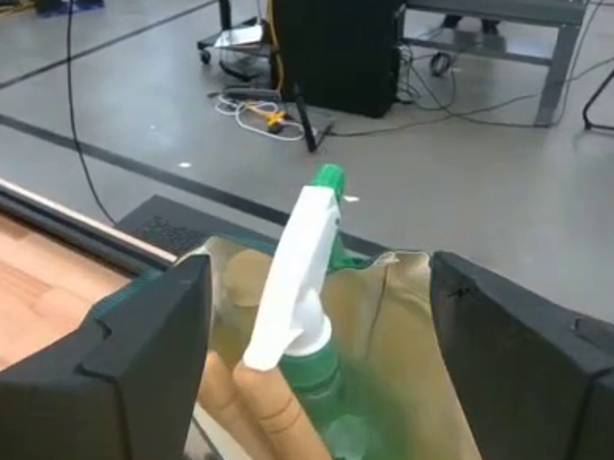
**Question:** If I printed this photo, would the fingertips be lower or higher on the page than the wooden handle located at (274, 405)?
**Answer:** higher

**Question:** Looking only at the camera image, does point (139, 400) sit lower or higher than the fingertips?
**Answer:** lower

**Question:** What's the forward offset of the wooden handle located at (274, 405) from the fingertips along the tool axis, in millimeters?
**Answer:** 42

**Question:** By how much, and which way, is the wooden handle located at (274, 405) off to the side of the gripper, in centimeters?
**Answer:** left: 1.1

